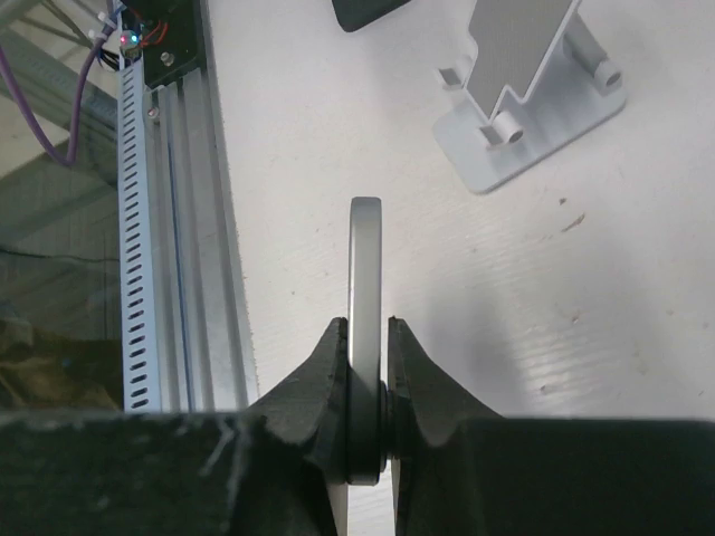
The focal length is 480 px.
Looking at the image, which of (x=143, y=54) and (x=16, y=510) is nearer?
(x=16, y=510)

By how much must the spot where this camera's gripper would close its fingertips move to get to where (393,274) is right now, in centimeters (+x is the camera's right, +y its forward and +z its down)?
(2.0, 17.6, -1.5)

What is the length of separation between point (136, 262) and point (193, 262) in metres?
0.065

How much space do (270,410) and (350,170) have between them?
299 millimetres

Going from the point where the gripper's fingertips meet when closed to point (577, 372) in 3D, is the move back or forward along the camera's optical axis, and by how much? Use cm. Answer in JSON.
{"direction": "forward", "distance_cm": 11.3}

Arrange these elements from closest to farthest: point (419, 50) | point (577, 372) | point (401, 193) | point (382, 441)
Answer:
point (382, 441), point (577, 372), point (401, 193), point (419, 50)

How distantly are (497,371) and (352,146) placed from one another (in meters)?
0.196

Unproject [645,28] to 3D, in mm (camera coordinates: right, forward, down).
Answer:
(183, 298, -152)

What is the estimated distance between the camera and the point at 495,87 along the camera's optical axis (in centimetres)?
26.4

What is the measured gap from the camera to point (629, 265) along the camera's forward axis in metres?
0.266

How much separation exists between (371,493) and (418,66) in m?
0.300

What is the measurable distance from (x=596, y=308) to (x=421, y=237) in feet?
0.382

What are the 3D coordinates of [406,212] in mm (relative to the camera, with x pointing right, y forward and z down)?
(34, 333, -38)

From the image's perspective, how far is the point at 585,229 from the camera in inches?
11.05

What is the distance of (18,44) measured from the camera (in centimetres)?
85.5

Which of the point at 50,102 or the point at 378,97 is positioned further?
the point at 50,102

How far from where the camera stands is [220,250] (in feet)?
1.298

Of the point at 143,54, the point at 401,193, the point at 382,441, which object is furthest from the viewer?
the point at 143,54

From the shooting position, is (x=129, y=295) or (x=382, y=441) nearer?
(x=382, y=441)

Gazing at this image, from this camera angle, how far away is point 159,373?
1.268 ft

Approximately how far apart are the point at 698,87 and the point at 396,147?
190 millimetres

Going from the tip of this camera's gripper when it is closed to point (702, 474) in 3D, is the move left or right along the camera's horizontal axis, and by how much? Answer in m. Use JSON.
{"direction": "right", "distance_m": 0.018}

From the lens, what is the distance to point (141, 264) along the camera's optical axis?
43.1 cm

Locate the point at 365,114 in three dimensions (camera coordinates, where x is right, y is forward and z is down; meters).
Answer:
(0.007, 0.370, -0.118)

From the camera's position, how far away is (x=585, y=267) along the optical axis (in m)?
0.275

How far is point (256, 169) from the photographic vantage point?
0.402 metres

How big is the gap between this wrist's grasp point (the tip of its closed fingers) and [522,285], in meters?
0.168
